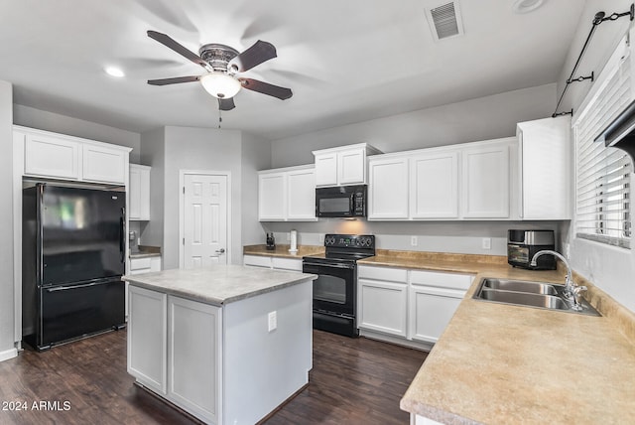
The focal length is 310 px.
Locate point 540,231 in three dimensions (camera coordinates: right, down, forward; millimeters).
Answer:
(1982, 172, 2797)

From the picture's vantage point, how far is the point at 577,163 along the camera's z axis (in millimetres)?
2191

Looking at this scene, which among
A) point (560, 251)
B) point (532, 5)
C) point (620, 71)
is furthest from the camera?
point (560, 251)

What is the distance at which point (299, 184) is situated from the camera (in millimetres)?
4590

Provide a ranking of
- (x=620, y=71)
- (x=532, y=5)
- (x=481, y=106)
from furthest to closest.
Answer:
(x=481, y=106) → (x=532, y=5) → (x=620, y=71)

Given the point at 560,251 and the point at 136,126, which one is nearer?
the point at 560,251

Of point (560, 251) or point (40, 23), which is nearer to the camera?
point (40, 23)

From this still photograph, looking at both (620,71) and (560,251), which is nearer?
(620,71)

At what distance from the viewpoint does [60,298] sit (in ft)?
10.9

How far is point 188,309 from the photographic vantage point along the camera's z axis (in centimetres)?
204

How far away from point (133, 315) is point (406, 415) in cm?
215

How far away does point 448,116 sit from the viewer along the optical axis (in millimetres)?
3662

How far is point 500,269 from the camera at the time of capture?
2.94 m

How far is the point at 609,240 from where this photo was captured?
1.62 meters

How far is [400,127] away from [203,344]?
330cm

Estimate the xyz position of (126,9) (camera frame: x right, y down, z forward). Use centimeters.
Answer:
(-122, -129, 200)

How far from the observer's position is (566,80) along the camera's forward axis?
102 inches

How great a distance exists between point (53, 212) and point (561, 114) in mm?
4776

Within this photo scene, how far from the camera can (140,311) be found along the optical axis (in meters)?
2.38

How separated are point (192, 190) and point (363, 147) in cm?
255

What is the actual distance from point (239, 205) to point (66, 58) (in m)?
2.60

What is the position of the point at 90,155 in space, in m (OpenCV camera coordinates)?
(-2.77, -0.70, 3.84)

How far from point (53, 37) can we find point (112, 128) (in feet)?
8.15
